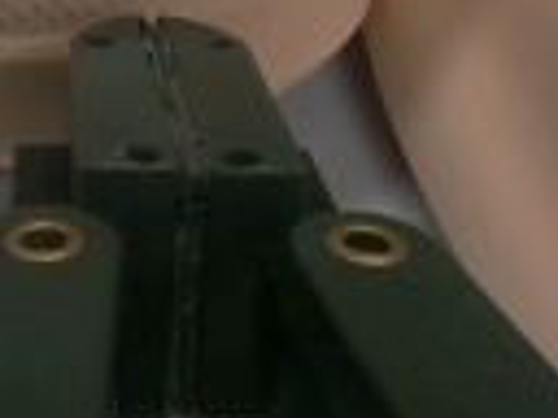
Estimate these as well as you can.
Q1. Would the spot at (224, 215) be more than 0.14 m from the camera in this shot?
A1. no

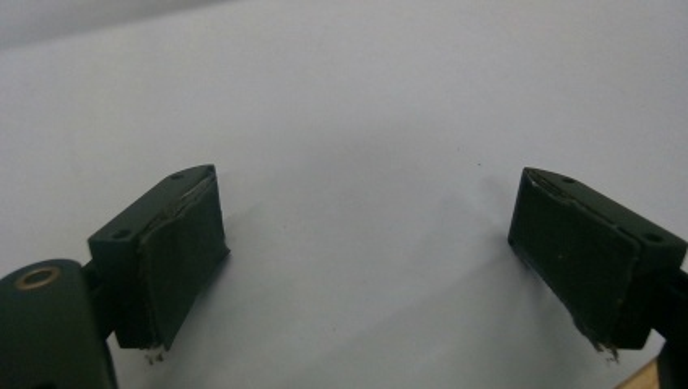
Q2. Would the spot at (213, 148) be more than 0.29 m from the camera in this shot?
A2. no

